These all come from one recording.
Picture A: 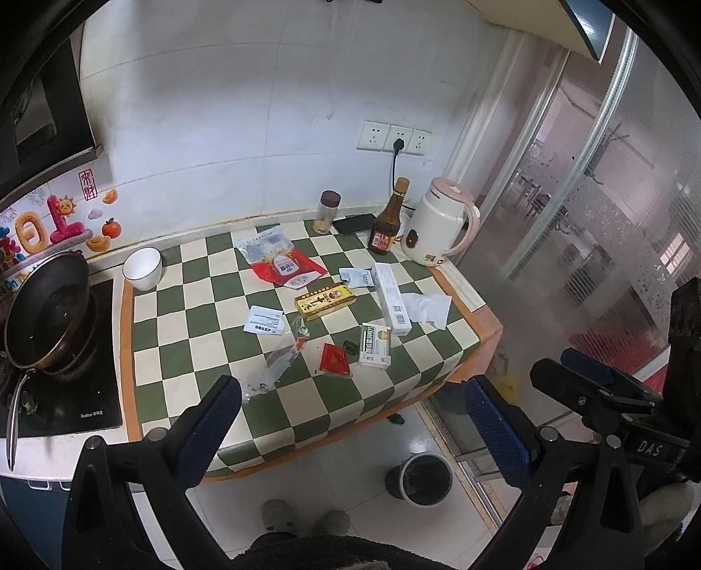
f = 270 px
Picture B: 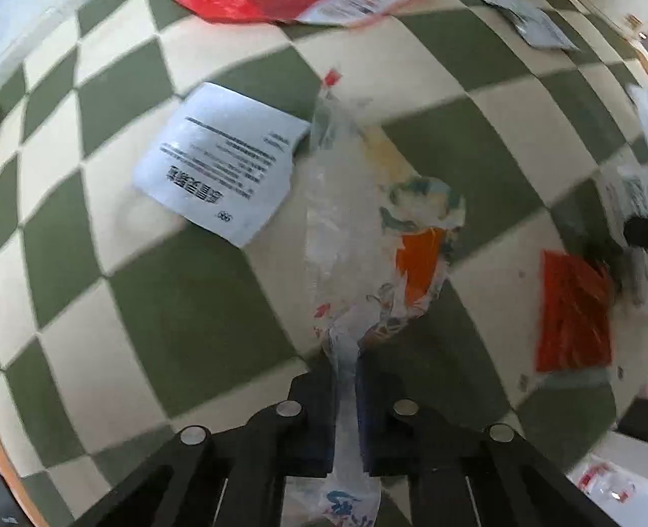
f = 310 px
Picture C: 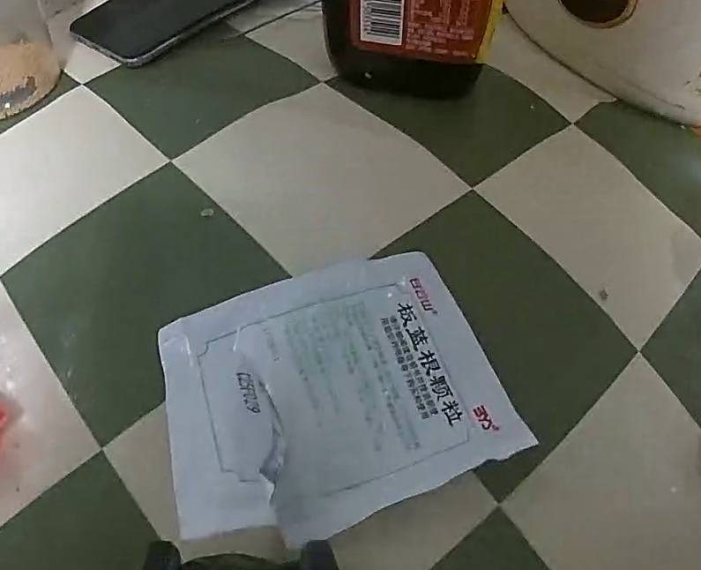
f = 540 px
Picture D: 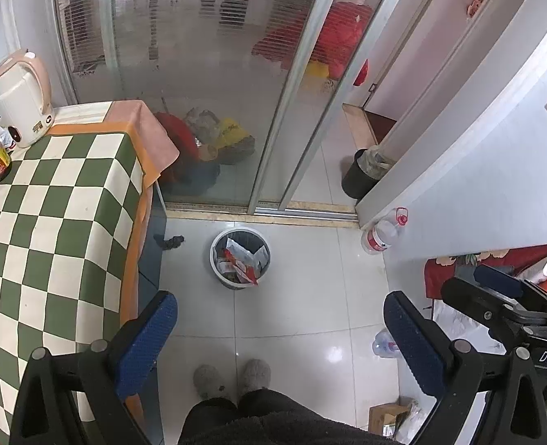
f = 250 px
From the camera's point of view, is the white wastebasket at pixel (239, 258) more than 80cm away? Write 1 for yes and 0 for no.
1

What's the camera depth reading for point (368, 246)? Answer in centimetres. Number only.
139.8

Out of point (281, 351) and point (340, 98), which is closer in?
point (340, 98)

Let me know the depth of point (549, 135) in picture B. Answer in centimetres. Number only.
16.1

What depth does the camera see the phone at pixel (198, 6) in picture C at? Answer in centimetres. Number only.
24.4

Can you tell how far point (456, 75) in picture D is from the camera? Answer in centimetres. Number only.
81.5

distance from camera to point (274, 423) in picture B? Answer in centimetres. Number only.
7.5

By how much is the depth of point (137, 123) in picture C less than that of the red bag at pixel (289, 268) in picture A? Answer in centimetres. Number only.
44.5

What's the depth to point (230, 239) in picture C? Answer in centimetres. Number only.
17.6

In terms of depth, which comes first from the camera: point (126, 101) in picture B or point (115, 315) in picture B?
point (115, 315) in picture B

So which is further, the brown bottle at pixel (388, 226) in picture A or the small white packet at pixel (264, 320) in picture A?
brown bottle

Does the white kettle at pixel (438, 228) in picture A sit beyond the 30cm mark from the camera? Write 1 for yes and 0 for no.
1

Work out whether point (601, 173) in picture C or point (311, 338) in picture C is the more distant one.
point (601, 173) in picture C

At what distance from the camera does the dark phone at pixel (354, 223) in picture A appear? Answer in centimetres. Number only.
83.0

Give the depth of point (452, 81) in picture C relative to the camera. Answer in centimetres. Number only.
22.1

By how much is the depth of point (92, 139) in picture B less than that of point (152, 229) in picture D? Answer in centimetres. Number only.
74.8

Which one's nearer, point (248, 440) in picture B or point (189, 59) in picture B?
point (248, 440) in picture B

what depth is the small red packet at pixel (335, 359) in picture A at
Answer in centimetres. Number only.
52.9

